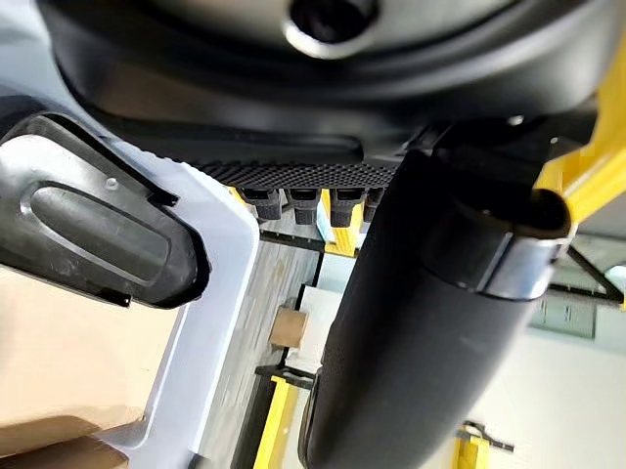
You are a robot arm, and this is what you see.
Can you tell how far point 69,355 is from the camera?
304 millimetres.
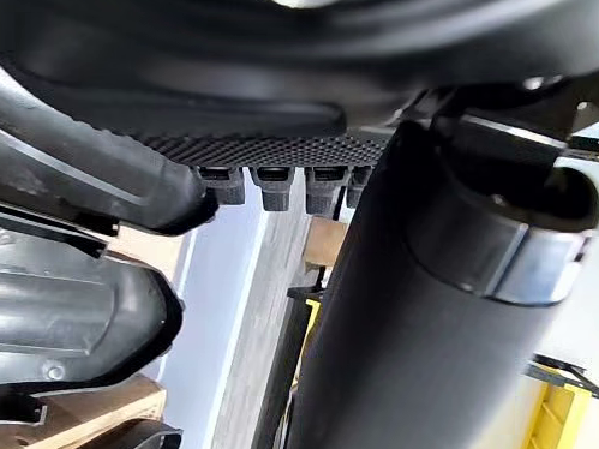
Can you tell how far point 493,396 is from the camera?
68 millimetres.
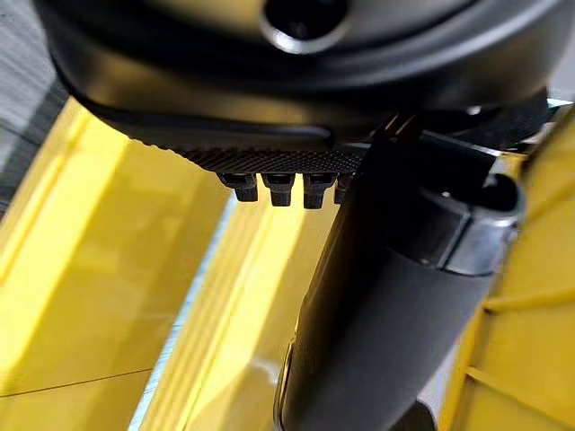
Can you tell how far point 187,219 is from the camera?
766 millimetres.
